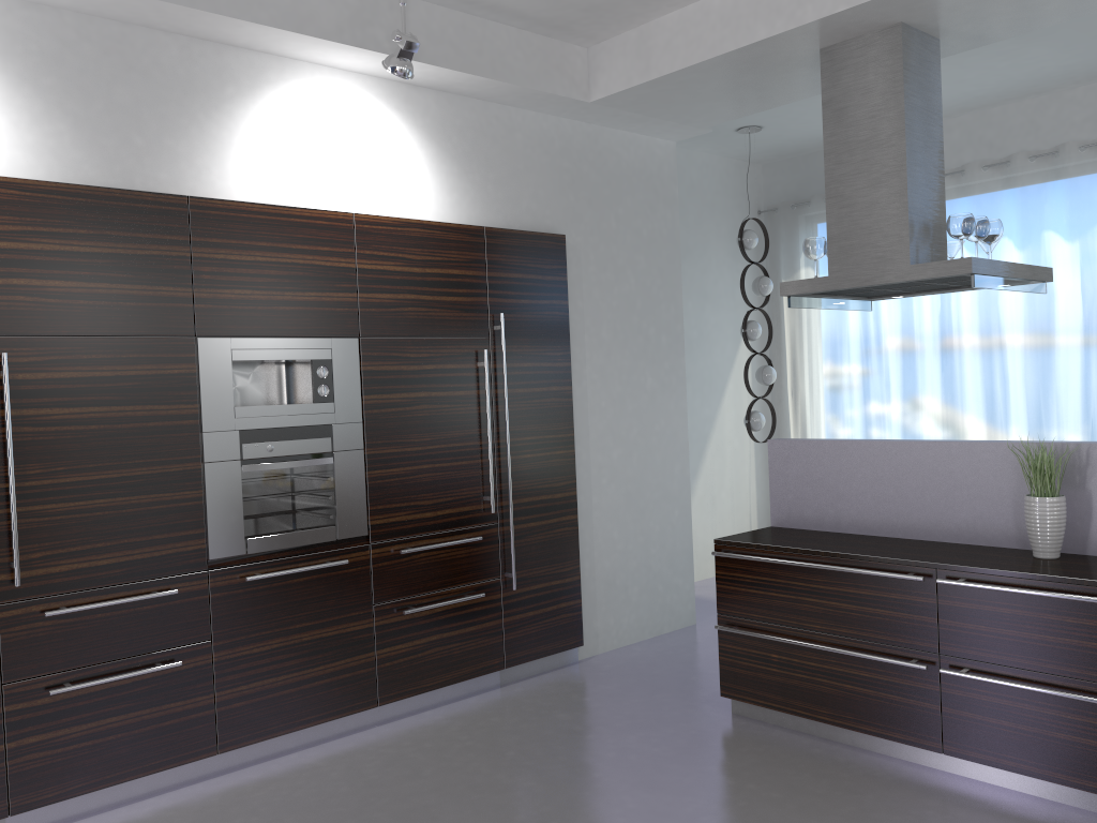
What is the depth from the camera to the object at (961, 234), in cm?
435.4
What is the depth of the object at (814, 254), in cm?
487.3
